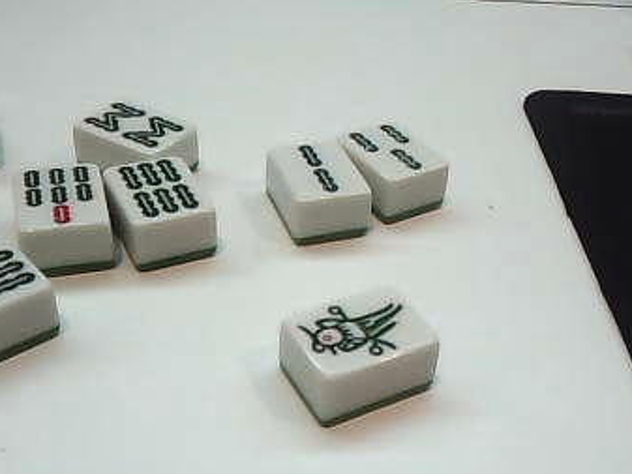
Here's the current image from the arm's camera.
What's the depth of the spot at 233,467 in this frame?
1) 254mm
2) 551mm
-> 1)
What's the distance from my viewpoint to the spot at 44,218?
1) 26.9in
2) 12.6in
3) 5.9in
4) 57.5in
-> 2)
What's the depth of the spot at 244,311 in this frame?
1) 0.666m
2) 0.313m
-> 2)
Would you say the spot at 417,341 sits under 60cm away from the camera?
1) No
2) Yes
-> 2)
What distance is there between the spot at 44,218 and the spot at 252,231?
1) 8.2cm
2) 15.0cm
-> 1)
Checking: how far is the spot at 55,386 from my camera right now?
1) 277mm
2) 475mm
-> 1)
